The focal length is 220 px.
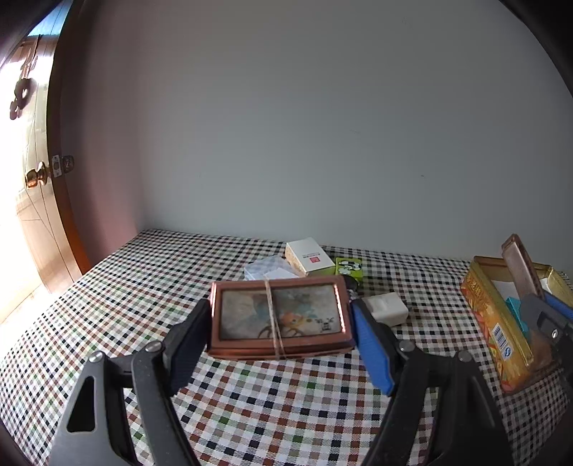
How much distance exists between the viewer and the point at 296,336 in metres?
0.097

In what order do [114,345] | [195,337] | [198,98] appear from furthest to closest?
[198,98]
[114,345]
[195,337]

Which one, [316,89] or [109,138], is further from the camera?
[109,138]

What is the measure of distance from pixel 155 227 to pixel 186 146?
20.9cm

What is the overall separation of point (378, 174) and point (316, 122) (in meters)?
0.118

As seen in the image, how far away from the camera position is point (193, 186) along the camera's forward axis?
37.5 centimetres

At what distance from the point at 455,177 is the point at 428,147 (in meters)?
0.067

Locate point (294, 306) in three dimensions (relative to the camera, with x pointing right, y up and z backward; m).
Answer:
(0.007, -0.031, -0.106)

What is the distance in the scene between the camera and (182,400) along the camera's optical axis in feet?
0.443

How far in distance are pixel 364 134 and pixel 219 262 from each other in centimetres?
28.5

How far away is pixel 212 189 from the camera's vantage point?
36.8 centimetres

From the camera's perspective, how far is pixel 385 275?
283 mm

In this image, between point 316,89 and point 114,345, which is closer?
point 114,345

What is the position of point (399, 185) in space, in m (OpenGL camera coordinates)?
(0.179, 0.088, -0.286)

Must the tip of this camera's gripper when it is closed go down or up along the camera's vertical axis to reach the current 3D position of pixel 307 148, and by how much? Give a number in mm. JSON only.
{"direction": "up", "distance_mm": 176}

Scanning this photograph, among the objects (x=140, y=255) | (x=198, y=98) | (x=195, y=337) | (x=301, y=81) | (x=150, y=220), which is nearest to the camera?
(x=195, y=337)

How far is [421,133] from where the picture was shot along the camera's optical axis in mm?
239

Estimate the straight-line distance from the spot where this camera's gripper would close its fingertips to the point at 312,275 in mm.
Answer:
136

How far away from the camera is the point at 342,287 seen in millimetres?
112

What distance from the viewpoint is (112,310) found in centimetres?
21.8

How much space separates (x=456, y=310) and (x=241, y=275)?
298mm

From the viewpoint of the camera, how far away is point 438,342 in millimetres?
172

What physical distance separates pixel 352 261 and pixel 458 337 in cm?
16.9

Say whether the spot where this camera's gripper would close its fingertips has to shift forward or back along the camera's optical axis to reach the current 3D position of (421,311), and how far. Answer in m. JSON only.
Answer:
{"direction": "forward", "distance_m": 0.086}

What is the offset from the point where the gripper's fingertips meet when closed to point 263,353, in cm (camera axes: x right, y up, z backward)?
(-0.7, -1.6, 3.7)

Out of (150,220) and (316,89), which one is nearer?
(316,89)

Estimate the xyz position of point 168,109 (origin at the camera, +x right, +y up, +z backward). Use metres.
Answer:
(-0.206, 0.250, -0.312)
